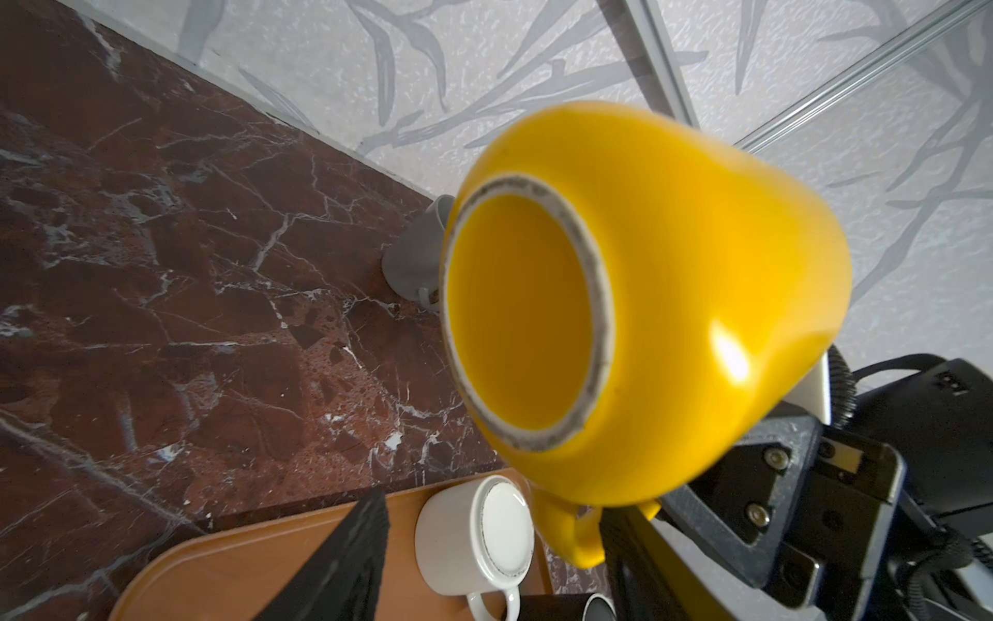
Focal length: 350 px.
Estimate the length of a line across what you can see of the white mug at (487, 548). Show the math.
Real size ≈ 10.8 cm
Edge pixels: (415, 548), (533, 548)
Size in the image = 533 − 415 = 118 px
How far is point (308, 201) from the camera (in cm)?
40.6
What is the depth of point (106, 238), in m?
0.255
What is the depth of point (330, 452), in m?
0.308
